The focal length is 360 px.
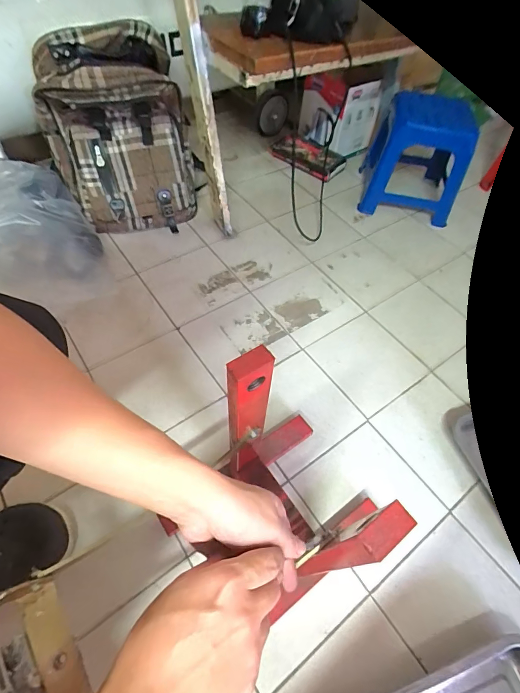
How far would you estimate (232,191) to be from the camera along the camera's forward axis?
41.28 inches

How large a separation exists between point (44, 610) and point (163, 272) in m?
0.71

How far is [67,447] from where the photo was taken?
0.767 ft

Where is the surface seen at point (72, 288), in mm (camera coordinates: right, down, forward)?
(-401, -124, 768)

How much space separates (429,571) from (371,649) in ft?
0.45

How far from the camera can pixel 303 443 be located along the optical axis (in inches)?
25.71

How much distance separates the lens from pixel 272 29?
0.64 m

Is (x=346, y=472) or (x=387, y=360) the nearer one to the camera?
(x=346, y=472)

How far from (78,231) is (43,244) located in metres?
0.07

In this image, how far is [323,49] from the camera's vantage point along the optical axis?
2.058 feet

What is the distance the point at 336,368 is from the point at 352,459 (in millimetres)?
186

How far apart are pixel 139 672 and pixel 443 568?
0.51 meters

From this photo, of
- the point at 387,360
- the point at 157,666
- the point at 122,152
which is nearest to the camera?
the point at 157,666

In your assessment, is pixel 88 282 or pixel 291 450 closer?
pixel 291 450

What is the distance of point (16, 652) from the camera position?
0.29 m

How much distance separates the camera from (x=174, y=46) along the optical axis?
89.8 cm

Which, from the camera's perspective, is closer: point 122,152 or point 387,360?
point 387,360

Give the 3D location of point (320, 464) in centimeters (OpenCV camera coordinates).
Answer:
(10.8, 21.1, 64.0)

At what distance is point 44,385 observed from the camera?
221 millimetres

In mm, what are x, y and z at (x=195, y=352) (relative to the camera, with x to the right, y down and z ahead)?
(-138, 13, 762)

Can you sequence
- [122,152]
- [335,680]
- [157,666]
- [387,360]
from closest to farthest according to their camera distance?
[157,666], [335,680], [387,360], [122,152]

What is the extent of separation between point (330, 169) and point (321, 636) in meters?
1.10

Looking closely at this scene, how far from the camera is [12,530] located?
0.53 metres
